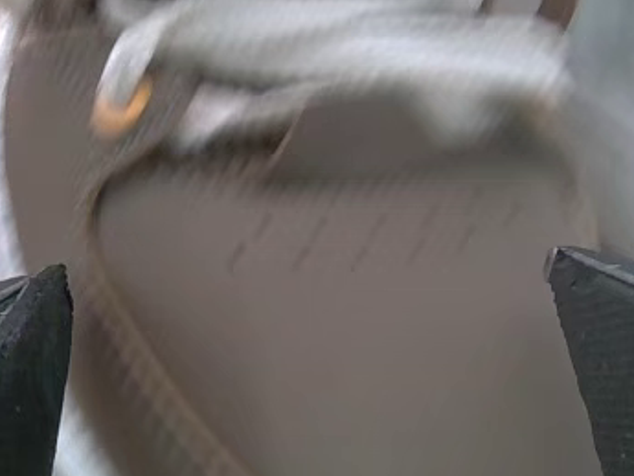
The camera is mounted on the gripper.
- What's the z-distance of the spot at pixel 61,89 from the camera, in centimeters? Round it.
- The camera is separated from the spot at pixel 61,89 by 10 centimeters.
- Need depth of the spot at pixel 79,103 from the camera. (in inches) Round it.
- The camera sees the spot at pixel 79,103 at a depth of 4 inches.
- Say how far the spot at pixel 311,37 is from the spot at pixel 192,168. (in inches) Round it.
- A string stretched from the spot at pixel 311,37 to the spot at pixel 192,168 would measure 1 inch.
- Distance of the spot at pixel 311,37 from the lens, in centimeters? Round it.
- In camera coordinates, the spot at pixel 311,37 has a depth of 10 centimeters.
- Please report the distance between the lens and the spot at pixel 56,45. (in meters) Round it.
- The distance from the camera to the spot at pixel 56,45 is 0.10 meters.
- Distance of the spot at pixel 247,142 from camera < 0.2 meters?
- Yes
